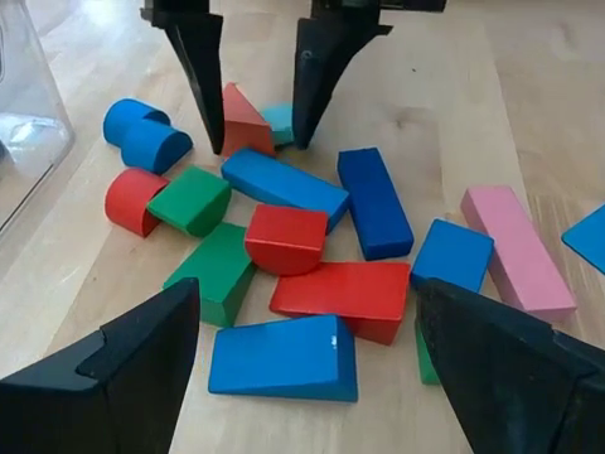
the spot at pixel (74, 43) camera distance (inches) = 15
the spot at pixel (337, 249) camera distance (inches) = 9
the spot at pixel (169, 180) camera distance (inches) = 9
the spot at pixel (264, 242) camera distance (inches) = 8
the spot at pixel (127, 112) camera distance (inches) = 10
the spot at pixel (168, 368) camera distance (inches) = 3
